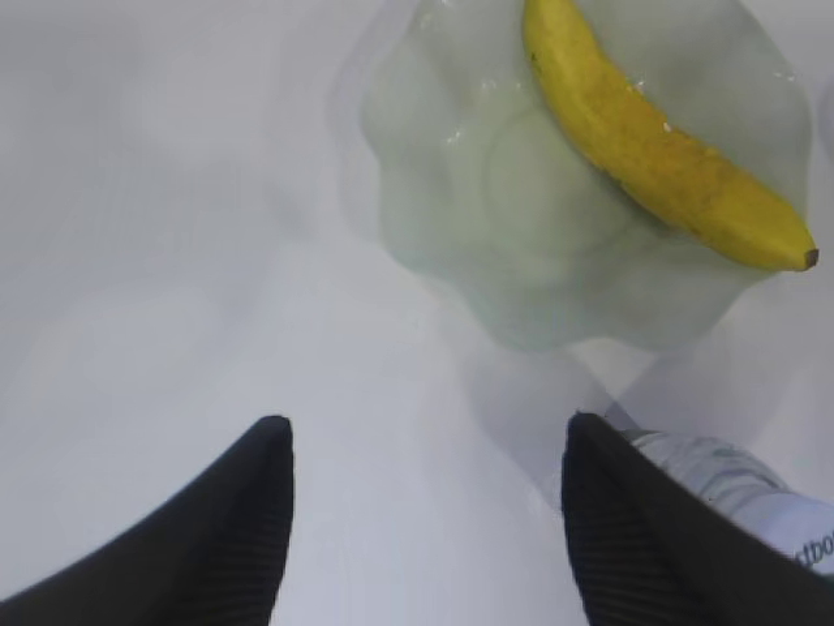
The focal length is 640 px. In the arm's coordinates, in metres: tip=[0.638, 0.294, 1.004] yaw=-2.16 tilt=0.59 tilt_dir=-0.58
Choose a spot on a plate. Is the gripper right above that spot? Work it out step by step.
Plate: pixel (493, 209)
Where the gripper would land: (426, 443)
Error right in the image ≈ 0.036 m
Error up in the image ≈ 0.128 m
Image right, in the arm's axes = (cos(yaw), sin(yaw)) = (cos(-2.16), sin(-2.16)) = (-0.556, -0.831)
Image up, in the arm's axes = (-sin(yaw), cos(yaw)) = (0.831, -0.556)
Move = error right × image right + error up × image up = 0.036 × (-0.556, -0.831) + 0.128 × (0.831, -0.556) = (0.086, -0.101) m
Goal = tip + move = (0.638, 0.294) + (0.086, -0.101) = (0.724, 0.193) m
Distance to move = √(0.086² + (-0.101)²) = 0.133 m
Lined up (within 0.02 m)? 0.133 ≥ 0.02, so no
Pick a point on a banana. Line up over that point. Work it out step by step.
Banana: pixel (679, 176)
Where the gripper would land: (426, 443)
Error right in the image ≈ 0.124 m
Error up in the image ≈ 0.130 m
Image right, in the arm's axes = (cos(yaw), sin(yaw)) = (cos(-2.16), sin(-2.16)) = (-0.556, -0.831)
Image up, in the arm's axes = (-sin(yaw), cos(yaw)) = (0.831, -0.556)
Move = error right × image right + error up × image up = 0.124 × (-0.556, -0.831) + 0.130 × (0.831, -0.556) = (0.039, -0.175) m
Goal = tip + move = (0.638, 0.294) + (0.039, -0.175) = (0.677, 0.119) m
Distance to move = √(0.039² + (-0.175)²) = 0.179 m
Already lined up (within 0.02 m)? 0.179 ≥ 0.02, so no
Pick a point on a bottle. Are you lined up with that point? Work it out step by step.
Bottle: pixel (772, 501)
Where the gripper would land: (426, 443)
Error right in the image ≈ 0.092 m
Error up in the image ≈ -0.012 m
Image right, in the arm's axes = (cos(yaw), sin(yaw)) = (cos(-2.16), sin(-2.16)) = (-0.556, -0.831)
Image up, in the arm's axes = (-sin(yaw), cos(yaw)) = (0.831, -0.556)
Move = error right × image right + error up × image up = 0.092 × (-0.556, -0.831) + (-0.012) × (0.831, -0.556) = (-0.061, -0.070) m
Goal = tip + move = (0.638, 0.294) + (-0.061, -0.070) = (0.577, 0.224) m
Distance to move = √((-0.061)² + (-0.070)²) = 0.093 m
Lined up (within 0.02 m)? 0.093 ≥ 0.02, so no
